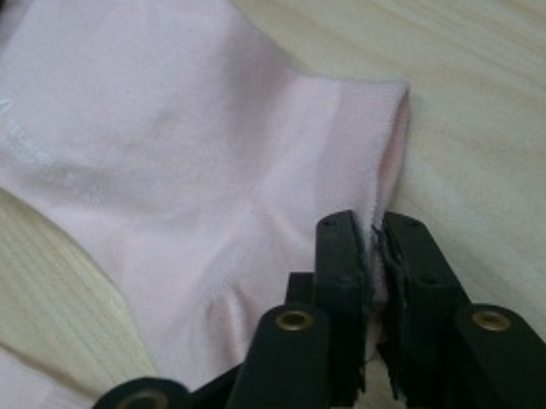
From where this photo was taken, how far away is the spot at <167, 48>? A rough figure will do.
11 cm
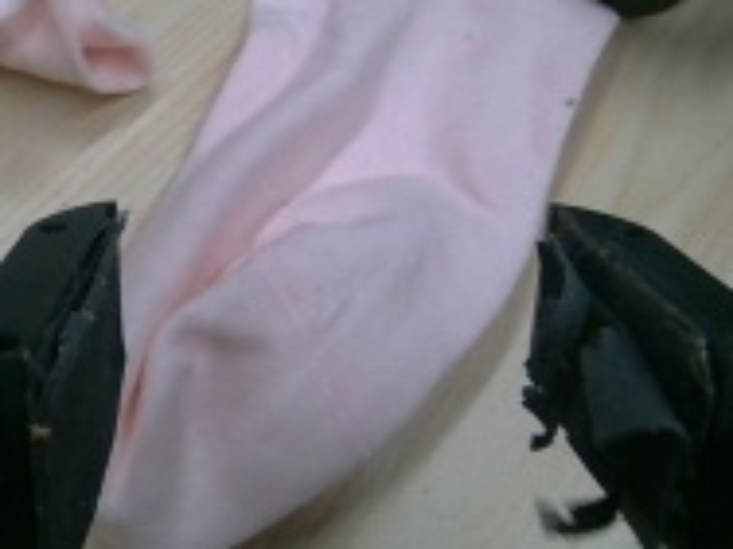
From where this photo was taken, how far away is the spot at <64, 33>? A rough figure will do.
14 cm
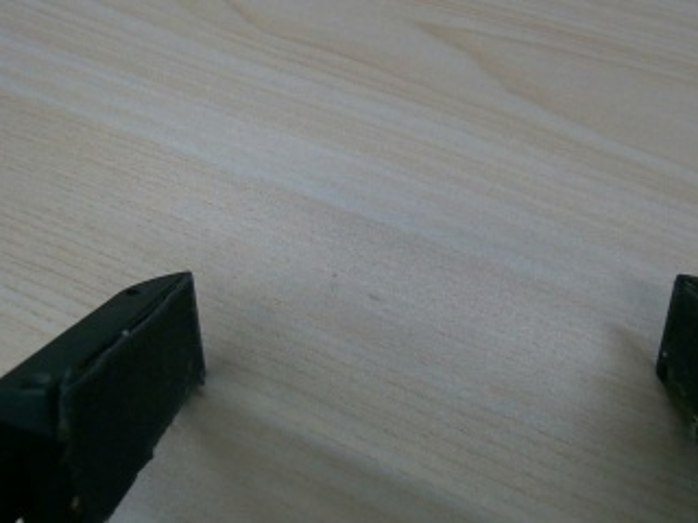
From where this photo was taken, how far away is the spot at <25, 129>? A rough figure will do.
13 cm
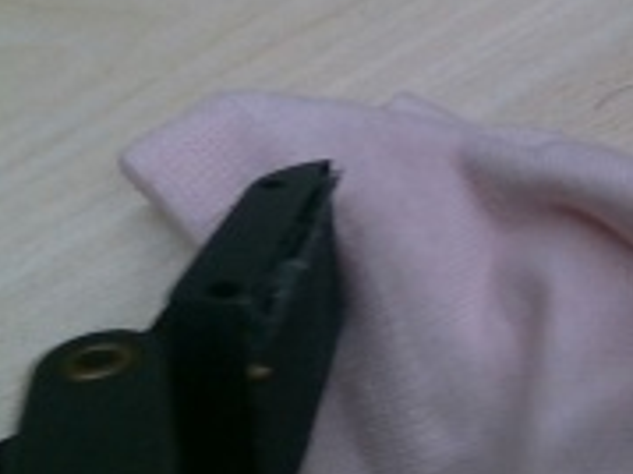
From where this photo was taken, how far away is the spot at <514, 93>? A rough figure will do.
13 cm
